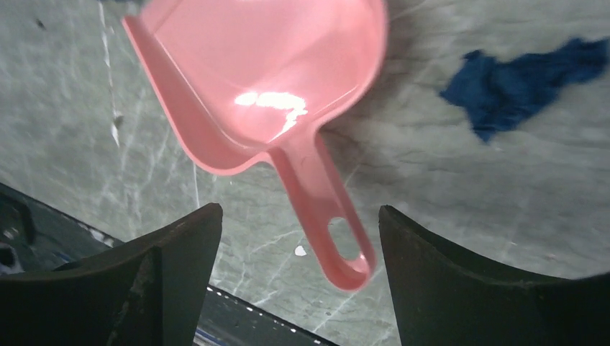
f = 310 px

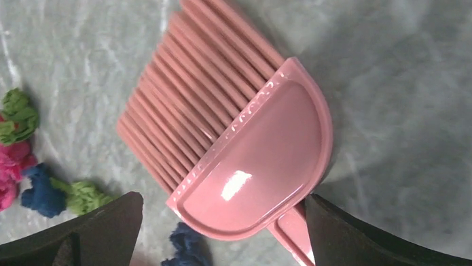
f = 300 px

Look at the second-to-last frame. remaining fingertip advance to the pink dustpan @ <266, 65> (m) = 0.081
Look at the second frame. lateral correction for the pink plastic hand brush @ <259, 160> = right
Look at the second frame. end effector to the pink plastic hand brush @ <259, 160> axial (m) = 0.016
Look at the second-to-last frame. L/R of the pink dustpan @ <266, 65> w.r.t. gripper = left
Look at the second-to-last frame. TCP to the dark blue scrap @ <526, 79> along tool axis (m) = 0.027
